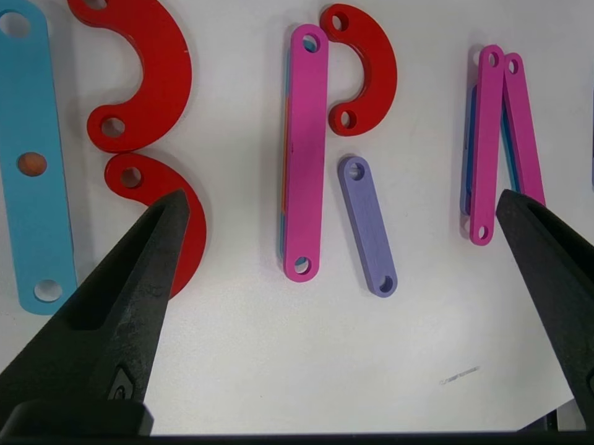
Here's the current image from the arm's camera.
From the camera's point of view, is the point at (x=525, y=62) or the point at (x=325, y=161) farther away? Comparing the point at (x=325, y=161) with the point at (x=525, y=62), the object at greater depth is the point at (x=525, y=62).
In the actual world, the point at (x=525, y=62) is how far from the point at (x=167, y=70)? From the point at (x=525, y=62) to the point at (x=167, y=70) it is 10 inches.
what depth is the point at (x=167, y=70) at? The point at (x=167, y=70) sits 7 inches from the camera.
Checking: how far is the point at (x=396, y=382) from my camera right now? The scene depth at the point at (x=396, y=382) is 10 inches.
